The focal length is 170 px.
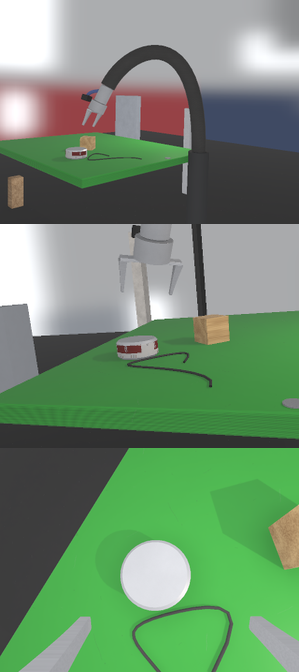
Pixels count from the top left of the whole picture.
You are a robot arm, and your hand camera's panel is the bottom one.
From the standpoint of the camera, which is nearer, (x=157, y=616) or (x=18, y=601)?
(x=157, y=616)

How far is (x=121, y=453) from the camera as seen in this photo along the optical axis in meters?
1.064

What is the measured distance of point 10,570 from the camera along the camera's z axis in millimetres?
1034

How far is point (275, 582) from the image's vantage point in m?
0.202

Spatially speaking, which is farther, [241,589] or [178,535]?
[178,535]

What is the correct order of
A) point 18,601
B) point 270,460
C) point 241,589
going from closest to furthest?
1. point 241,589
2. point 270,460
3. point 18,601

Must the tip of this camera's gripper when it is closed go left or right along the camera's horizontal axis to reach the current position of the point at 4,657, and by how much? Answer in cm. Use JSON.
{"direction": "left", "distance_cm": 22.4}

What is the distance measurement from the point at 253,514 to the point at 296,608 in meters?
0.125

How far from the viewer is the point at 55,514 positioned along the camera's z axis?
41.70 inches

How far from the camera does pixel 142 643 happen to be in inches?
8.43

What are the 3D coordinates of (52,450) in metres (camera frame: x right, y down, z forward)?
(-0.690, -0.777, 1.175)

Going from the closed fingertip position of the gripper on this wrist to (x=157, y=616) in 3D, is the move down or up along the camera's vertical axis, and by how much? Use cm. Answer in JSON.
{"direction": "down", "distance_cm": 3.8}

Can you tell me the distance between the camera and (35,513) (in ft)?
3.572

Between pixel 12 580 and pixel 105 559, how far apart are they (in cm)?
110.0

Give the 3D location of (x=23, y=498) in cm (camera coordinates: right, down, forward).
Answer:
(-86.6, -42.2, 113.3)

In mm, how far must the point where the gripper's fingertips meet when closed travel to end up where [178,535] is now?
160

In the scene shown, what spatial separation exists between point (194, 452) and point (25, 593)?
114.5 centimetres

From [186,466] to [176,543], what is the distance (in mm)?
125

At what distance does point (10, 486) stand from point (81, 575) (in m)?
1.397

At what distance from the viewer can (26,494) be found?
3.727 ft

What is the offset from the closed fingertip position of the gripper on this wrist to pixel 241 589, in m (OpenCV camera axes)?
(0.103, 0.002, 0.113)

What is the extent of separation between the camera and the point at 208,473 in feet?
0.805

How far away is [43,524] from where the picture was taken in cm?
106.1

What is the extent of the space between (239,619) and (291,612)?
0.189ft

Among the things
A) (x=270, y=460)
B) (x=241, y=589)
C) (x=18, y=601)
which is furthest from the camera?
(x=18, y=601)

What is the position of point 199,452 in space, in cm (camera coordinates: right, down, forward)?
(7.8, -16.6, 25.5)

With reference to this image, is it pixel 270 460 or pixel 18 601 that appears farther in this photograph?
pixel 18 601
